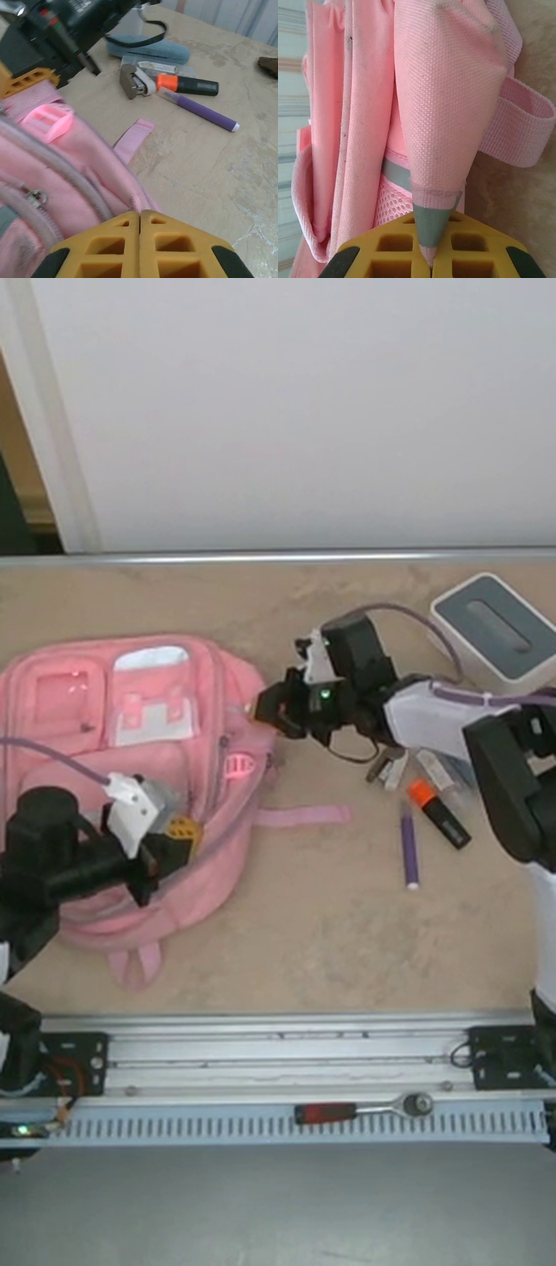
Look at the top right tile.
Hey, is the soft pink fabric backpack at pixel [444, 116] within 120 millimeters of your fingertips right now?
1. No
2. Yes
2.
